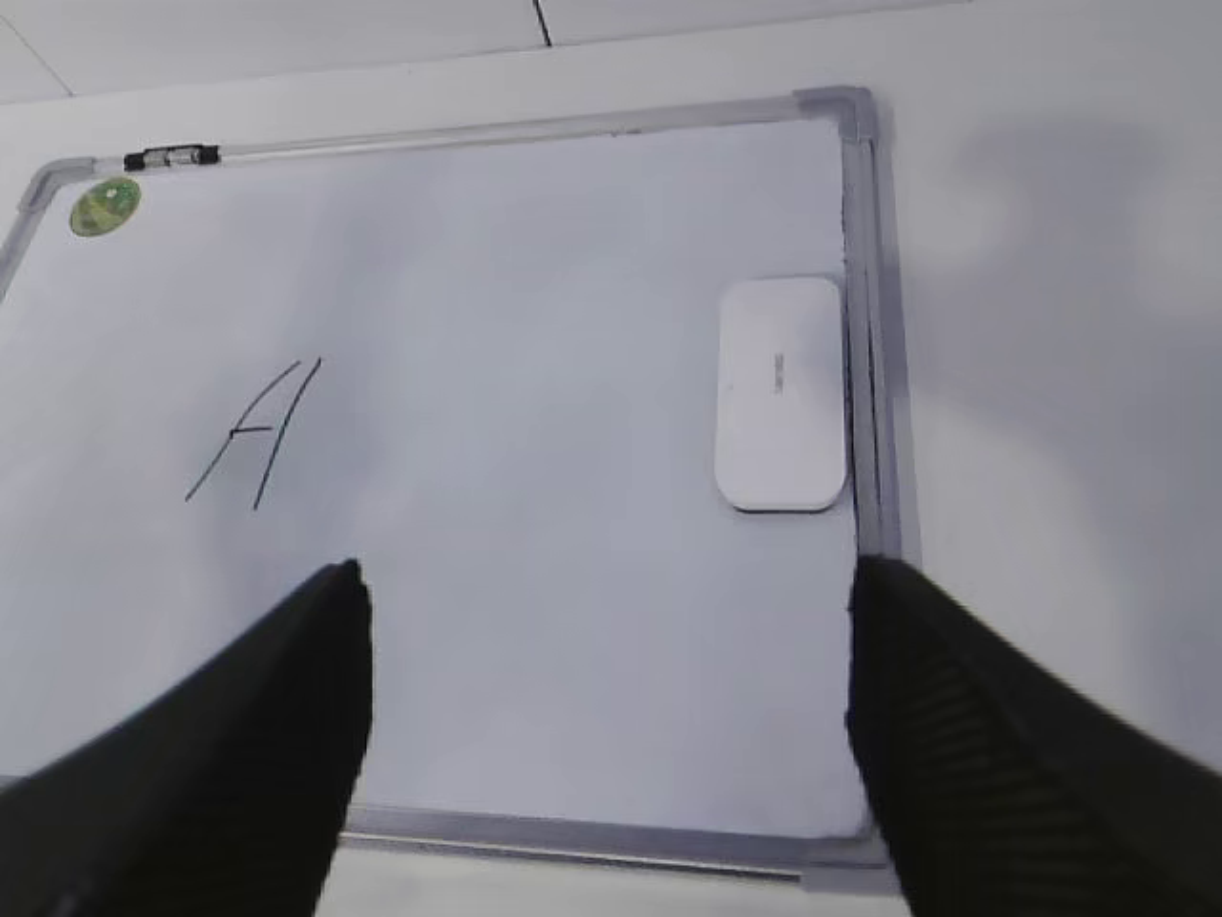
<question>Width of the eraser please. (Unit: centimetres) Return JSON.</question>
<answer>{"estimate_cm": 6.1}</answer>
